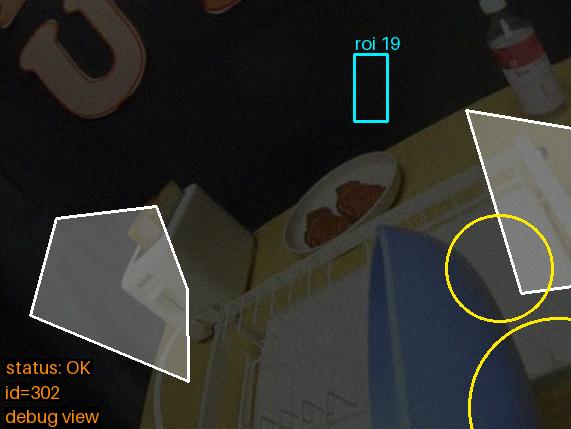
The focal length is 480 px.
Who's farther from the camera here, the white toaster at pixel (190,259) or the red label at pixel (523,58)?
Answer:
The white toaster, it's more distant.
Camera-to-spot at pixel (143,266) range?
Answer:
Depth: 24.3 inches.
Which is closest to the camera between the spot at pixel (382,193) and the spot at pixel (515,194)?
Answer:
The spot at pixel (515,194) is closest.
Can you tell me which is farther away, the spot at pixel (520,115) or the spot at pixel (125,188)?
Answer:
The spot at pixel (125,188) is the more distant one.
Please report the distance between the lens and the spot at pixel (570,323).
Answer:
Maybe 10.9 inches.
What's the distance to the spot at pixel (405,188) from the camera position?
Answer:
24.3 inches from the camera.
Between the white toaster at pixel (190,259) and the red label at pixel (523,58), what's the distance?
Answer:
It comes to 19.4 inches.
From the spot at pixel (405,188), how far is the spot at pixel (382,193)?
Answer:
Roughly 1.2 inches in a straight line.
